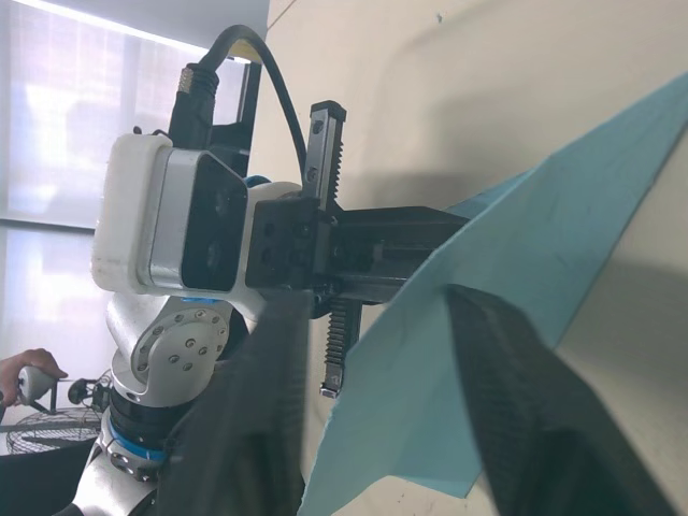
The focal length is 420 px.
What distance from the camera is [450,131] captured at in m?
0.232

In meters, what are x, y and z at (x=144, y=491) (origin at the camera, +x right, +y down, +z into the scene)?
(-0.130, 0.153, 0.269)

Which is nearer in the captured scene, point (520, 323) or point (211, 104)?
point (520, 323)

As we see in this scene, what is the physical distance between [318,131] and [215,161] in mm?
63

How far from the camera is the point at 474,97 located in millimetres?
218

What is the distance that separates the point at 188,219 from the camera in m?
0.124

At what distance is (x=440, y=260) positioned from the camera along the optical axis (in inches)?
3.55

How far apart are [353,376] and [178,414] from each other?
0.683 ft

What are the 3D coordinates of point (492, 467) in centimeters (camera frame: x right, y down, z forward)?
(2.5, 3.6, 7.1)

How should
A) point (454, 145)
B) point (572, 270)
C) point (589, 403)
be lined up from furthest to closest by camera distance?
point (454, 145)
point (572, 270)
point (589, 403)

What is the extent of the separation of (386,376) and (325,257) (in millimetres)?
59

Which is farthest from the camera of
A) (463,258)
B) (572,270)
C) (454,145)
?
(454,145)

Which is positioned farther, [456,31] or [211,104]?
[456,31]

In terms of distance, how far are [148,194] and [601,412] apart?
4.78 inches

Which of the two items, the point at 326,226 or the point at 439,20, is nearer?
the point at 326,226

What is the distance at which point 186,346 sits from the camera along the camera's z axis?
244 millimetres

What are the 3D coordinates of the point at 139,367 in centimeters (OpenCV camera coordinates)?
(-11.8, 6.4, 23.9)

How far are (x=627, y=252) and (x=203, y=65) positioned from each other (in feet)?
0.500

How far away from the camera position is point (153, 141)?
12.5cm

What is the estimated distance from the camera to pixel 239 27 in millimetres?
157

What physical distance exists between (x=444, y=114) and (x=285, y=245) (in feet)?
0.447

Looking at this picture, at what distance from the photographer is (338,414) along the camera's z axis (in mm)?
100

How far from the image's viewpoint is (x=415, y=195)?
0.833 feet
